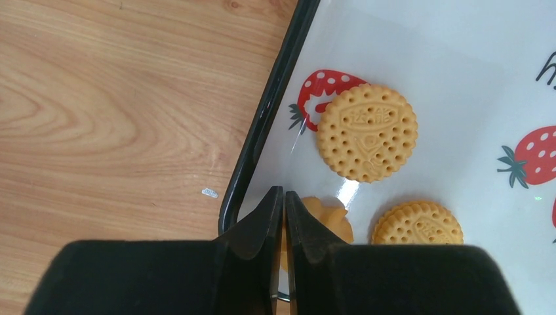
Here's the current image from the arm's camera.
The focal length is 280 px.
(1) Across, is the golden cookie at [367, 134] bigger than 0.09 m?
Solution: No.
